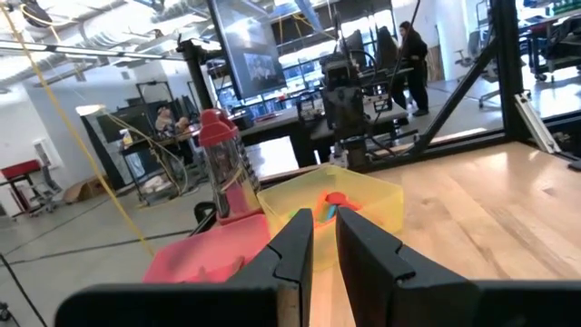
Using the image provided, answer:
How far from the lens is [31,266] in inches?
129.61

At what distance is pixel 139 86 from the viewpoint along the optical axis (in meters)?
5.05

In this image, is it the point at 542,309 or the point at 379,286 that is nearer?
the point at 542,309

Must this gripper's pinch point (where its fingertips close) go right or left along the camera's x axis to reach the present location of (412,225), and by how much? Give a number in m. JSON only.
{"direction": "right", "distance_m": 0.177}

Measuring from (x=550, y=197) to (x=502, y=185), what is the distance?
0.242 feet

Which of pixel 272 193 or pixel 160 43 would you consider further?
pixel 160 43

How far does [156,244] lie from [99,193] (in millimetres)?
3692

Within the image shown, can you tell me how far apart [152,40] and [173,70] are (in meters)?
0.73

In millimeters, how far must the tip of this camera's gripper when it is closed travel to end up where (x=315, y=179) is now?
559

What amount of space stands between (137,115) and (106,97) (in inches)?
49.62

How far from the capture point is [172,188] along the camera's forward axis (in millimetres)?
4574

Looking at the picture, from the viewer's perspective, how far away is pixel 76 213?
16.430ft

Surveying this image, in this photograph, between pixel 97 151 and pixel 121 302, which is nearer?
pixel 121 302

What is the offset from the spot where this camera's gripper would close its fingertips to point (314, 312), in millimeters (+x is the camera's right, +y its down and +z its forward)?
(15, 154, 236)

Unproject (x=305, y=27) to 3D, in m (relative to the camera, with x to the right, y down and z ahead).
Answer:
(0.176, -1.964, 4.147)

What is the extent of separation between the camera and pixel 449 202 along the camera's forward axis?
0.49m

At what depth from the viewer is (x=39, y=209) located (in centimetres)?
541.4

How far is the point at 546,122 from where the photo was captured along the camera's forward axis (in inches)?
26.63

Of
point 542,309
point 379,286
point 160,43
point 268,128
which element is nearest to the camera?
point 542,309

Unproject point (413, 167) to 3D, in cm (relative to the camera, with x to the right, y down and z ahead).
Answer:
(28.3, 0.3, 68.9)

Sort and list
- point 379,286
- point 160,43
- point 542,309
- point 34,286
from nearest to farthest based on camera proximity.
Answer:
point 542,309 → point 379,286 → point 34,286 → point 160,43

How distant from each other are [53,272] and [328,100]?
3678 millimetres

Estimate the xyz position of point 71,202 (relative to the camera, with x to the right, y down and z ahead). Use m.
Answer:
(-4.248, 0.683, 5.570)

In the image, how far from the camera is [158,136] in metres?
4.48

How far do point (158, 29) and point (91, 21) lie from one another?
0.93 meters

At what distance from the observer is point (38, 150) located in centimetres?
531.0

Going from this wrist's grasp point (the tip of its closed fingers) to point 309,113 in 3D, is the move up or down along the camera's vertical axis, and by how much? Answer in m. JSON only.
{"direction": "up", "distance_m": 0.130}
